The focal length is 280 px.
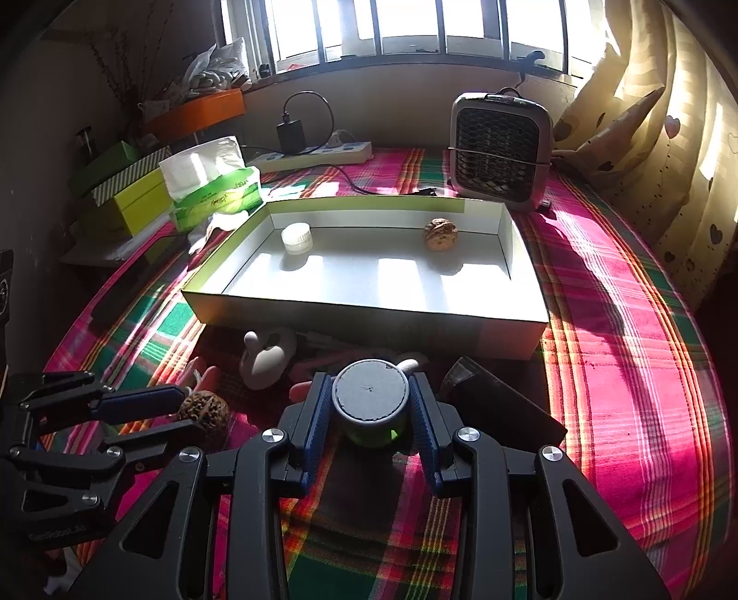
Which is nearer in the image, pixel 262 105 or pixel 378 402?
pixel 378 402

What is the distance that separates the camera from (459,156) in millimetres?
277

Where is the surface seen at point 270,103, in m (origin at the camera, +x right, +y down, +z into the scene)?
(-0.246, -0.526, 0.555)

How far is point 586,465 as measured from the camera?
10.0 cm

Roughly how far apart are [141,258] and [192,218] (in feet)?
0.35

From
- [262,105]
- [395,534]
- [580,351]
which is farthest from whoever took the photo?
[262,105]

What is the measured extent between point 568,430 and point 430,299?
12.7cm

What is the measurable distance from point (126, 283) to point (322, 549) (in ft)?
1.25

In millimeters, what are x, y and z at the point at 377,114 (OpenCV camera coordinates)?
(24, -438, 530)

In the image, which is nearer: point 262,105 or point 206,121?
point 206,121

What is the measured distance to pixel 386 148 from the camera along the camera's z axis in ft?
1.74

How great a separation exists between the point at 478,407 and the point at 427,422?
4.5 cm

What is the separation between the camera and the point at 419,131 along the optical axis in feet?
1.75

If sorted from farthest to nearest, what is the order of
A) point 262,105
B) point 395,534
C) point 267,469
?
point 262,105 > point 395,534 > point 267,469

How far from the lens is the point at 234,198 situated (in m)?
0.33

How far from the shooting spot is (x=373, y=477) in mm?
120

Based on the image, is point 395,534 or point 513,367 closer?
point 395,534

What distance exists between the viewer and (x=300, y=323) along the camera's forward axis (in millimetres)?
169

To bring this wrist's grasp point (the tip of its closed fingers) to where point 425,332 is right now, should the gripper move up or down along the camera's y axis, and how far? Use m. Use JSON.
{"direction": "up", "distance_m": 0.024}

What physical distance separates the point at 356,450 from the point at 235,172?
0.40 m

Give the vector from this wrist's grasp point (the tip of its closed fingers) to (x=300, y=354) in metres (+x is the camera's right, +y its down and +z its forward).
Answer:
(-0.039, -0.011, 0.029)

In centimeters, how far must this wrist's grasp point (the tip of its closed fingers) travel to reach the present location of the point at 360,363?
1.2

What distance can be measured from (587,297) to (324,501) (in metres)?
0.24

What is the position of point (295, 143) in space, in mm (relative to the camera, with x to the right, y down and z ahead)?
(-140, -326, 479)

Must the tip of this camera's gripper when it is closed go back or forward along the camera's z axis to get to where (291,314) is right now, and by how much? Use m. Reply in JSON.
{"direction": "forward", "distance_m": 0.037}

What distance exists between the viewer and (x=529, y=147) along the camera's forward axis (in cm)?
22.0

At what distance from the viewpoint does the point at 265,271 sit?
0.24 m
